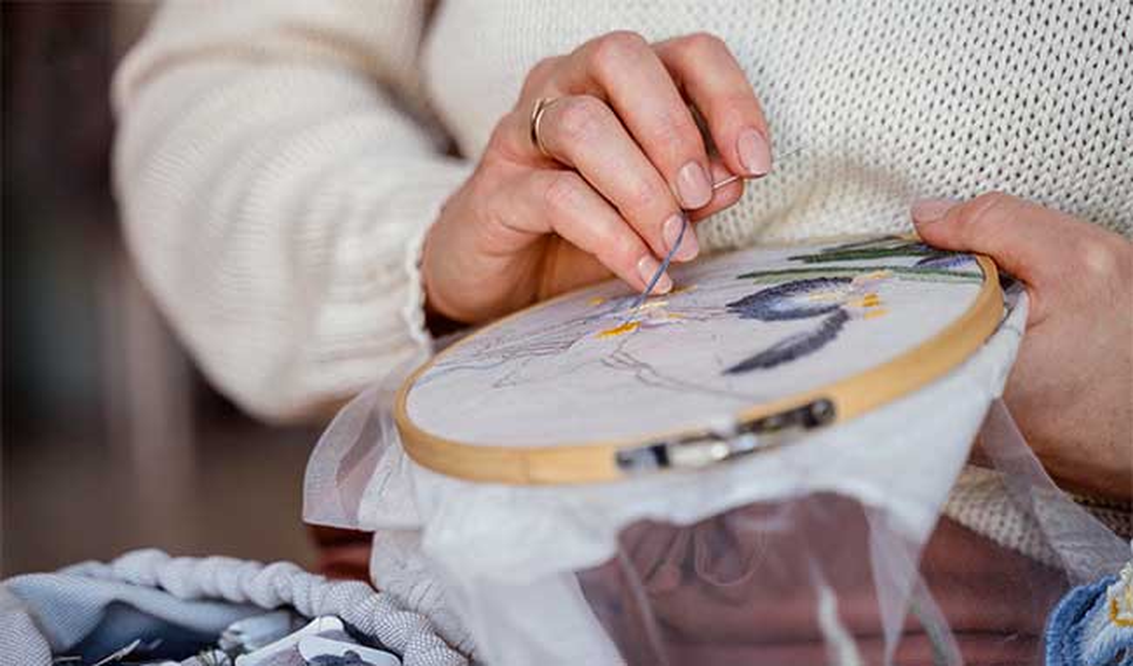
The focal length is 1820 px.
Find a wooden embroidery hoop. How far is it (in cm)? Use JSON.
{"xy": [708, 443], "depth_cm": 53.1}
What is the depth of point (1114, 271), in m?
0.662
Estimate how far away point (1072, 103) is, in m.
0.713
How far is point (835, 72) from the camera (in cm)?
75.0
